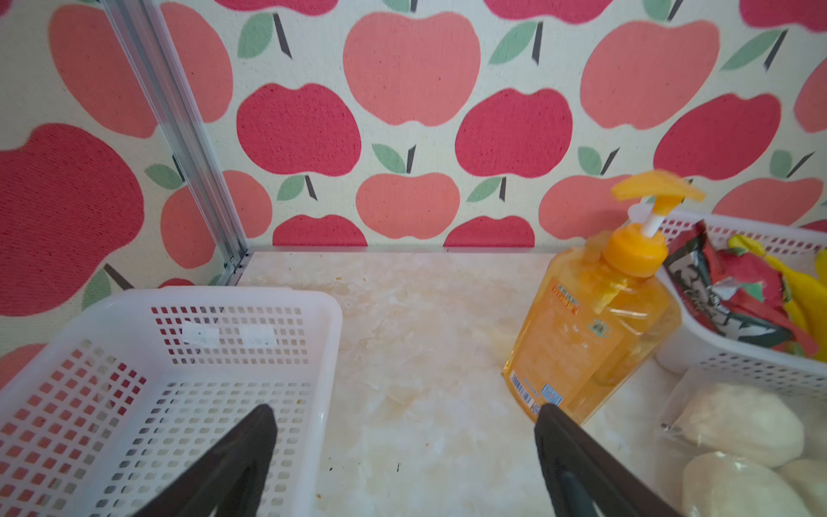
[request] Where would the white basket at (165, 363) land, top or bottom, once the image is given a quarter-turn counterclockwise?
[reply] bottom
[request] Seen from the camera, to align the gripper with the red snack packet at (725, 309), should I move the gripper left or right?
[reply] right
